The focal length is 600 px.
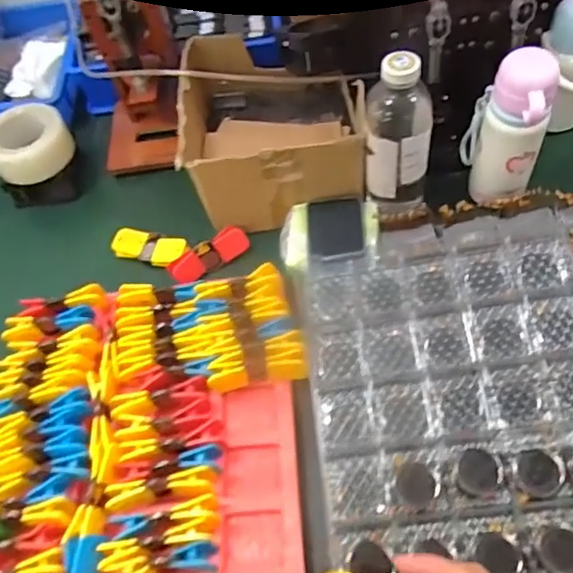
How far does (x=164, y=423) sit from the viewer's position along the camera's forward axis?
0.651m

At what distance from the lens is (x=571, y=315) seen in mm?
638

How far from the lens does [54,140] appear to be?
2.870ft

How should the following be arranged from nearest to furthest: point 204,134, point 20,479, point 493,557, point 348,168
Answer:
point 493,557 < point 20,479 < point 348,168 < point 204,134

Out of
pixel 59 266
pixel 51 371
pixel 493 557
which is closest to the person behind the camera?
pixel 493 557

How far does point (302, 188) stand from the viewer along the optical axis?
793 mm

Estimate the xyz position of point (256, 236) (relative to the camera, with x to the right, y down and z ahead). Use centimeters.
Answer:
(-4.2, -7.1, 85.5)

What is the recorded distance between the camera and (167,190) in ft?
3.302

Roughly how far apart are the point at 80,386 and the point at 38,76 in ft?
2.057

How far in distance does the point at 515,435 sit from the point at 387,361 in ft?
0.481

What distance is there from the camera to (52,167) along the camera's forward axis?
88.5cm

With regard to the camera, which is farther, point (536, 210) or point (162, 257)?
point (162, 257)

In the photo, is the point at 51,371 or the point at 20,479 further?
the point at 51,371

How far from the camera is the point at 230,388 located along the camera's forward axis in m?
0.687

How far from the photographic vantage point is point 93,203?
961 mm

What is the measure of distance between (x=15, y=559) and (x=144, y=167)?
581mm

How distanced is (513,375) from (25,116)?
74.0 cm

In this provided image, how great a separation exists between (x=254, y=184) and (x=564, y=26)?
1.456 feet

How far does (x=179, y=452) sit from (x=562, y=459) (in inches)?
15.21

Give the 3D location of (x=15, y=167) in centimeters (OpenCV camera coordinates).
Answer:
(-39.3, -17.2, 87.0)

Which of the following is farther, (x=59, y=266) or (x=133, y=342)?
(x=59, y=266)

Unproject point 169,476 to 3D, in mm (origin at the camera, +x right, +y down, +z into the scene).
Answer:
(-120, 195, 617)

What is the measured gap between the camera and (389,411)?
0.626m
